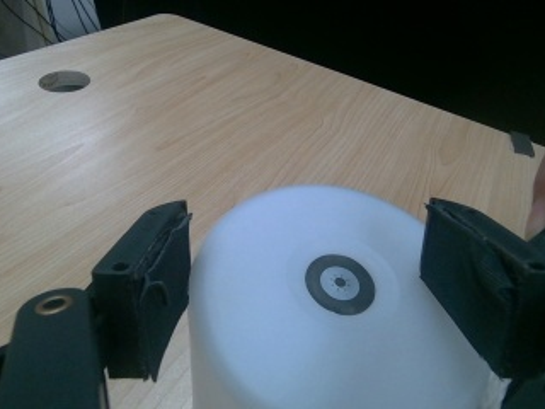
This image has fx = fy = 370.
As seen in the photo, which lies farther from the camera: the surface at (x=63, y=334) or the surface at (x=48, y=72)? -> surface at (x=48, y=72)
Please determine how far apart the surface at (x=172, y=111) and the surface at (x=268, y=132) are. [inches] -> 3.9
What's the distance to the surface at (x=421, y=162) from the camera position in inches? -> 14.4
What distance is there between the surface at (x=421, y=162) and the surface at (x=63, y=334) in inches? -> 14.2
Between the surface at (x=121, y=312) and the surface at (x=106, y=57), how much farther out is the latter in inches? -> 14.6
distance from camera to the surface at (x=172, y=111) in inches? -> 14.6
